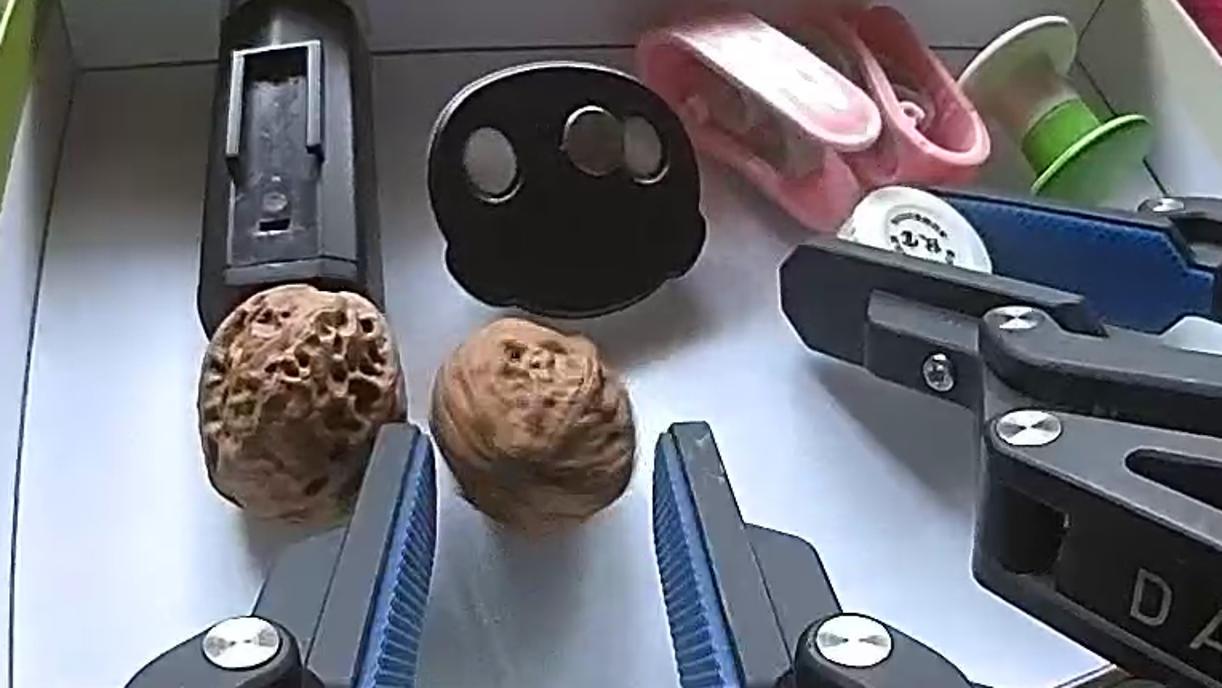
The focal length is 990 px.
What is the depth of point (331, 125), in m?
0.15
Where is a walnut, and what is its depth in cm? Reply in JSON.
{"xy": [298, 389], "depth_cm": 11.4}
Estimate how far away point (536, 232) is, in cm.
14.9
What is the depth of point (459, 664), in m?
0.12
